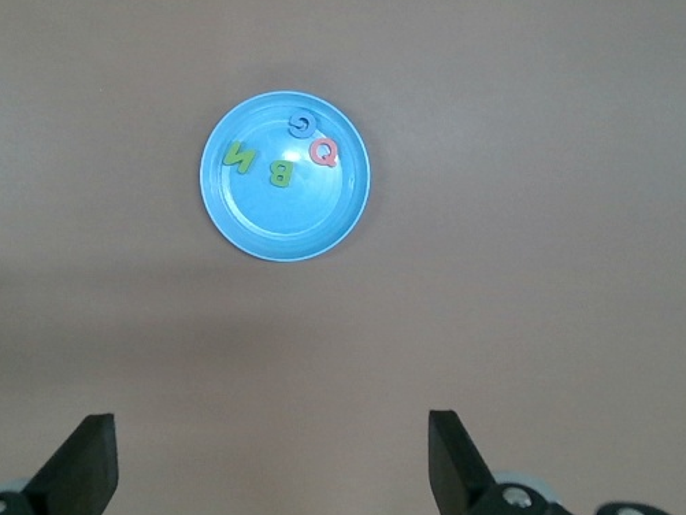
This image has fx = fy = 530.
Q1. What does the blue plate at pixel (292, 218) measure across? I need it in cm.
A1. 19.9 centimeters.

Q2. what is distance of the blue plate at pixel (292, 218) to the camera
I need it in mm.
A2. 642 millimeters.

